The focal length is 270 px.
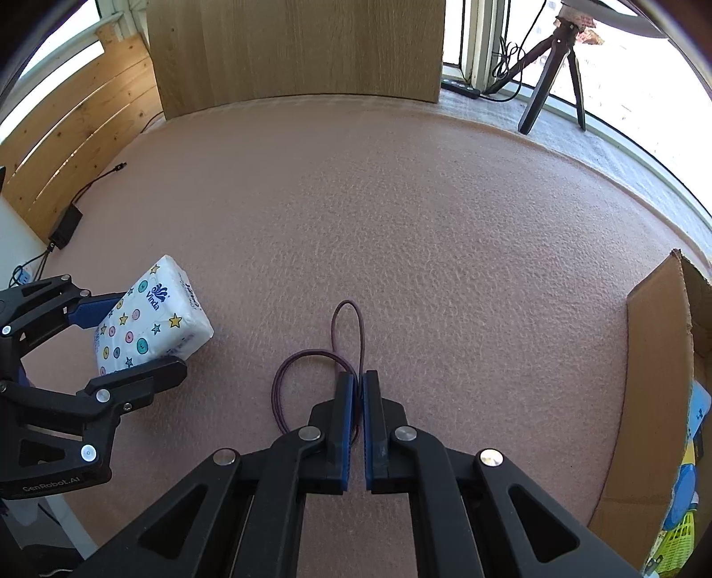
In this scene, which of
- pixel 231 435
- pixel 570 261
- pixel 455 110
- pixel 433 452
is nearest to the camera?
pixel 433 452

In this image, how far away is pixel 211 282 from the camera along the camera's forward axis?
0.547 feet

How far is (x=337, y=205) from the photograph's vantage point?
186 mm

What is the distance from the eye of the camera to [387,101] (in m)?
0.27

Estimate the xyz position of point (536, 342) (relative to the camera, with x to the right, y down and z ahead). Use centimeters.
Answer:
(10.1, 1.9, 13.1)

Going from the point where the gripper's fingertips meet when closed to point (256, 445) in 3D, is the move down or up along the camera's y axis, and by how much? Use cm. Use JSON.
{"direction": "down", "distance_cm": 3.3}

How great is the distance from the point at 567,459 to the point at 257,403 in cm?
17.2

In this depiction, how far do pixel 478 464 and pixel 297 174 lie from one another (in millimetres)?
230

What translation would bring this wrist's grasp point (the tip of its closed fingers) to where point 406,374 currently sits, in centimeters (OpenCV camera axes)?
(2.3, -0.4, 0.3)

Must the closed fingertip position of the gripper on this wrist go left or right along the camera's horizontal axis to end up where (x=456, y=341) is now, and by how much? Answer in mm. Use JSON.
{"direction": "right", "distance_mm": 51}

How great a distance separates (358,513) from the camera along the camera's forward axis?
0.339 ft

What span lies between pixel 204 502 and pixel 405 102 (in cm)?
39.2

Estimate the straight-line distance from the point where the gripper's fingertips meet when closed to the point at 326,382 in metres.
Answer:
0.02

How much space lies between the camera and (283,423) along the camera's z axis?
12.4 centimetres

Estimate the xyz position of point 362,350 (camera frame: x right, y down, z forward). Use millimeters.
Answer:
(3, 21, 139)

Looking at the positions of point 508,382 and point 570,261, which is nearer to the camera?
point 508,382

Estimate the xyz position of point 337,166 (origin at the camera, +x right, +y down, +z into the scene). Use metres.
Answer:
(-0.017, -0.120, 0.208)

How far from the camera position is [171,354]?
0.356 feet

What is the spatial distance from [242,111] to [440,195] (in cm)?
33.8

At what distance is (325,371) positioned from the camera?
5.35 inches

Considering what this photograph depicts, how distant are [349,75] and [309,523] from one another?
44.7cm

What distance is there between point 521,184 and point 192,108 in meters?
0.56

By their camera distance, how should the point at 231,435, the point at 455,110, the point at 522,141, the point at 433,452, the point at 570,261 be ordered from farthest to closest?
the point at 455,110 > the point at 522,141 > the point at 570,261 > the point at 231,435 > the point at 433,452

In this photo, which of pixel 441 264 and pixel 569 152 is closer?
pixel 441 264

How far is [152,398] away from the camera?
0.307ft

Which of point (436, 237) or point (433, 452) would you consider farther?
point (436, 237)

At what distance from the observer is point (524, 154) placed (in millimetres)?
209
